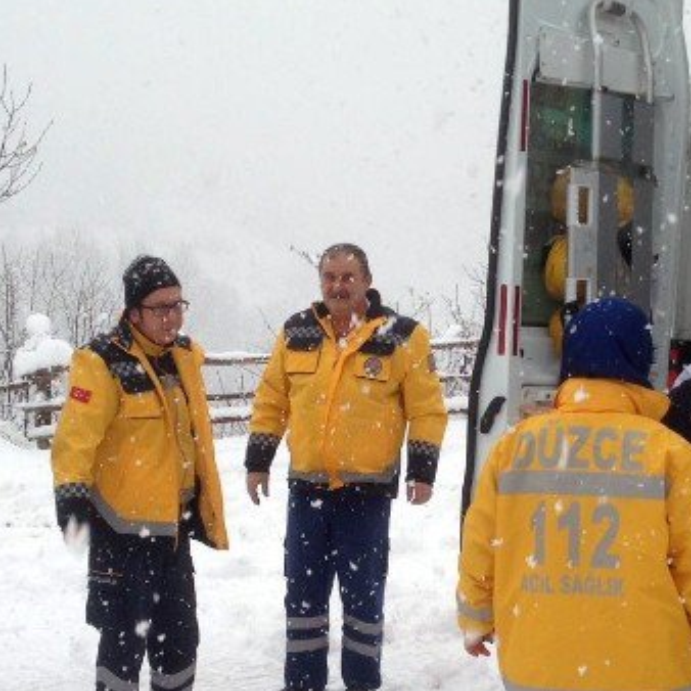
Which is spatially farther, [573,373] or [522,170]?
[522,170]

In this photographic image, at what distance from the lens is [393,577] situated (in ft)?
27.3

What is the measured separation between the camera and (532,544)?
3246 millimetres

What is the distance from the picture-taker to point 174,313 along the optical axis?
524 centimetres

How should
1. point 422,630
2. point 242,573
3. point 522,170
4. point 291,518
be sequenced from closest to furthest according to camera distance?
point 522,170, point 291,518, point 422,630, point 242,573

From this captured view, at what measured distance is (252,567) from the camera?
8622mm

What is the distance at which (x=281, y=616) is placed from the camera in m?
7.42

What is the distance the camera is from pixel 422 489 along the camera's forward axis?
5.85 meters

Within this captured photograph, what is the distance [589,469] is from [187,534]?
8.05 feet

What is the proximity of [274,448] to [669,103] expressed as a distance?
7.01 ft

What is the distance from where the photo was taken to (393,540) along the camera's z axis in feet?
30.2

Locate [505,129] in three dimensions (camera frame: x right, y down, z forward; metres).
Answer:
(0.54, -0.72, 4.92)

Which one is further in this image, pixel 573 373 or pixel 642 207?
pixel 642 207

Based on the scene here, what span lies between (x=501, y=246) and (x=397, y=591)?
3382 mm

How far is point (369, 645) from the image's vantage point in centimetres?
592

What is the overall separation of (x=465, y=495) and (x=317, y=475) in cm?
82

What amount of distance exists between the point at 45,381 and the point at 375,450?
11.7 m

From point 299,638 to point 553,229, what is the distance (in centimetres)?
201

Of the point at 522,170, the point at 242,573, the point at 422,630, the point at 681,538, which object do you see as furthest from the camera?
the point at 242,573

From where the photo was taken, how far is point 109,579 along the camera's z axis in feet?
16.6

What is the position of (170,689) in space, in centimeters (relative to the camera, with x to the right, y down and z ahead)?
(-64, 126, 529)

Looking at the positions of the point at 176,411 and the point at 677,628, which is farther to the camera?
the point at 176,411

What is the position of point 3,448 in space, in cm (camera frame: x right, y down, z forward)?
(-332, 101, 1436)
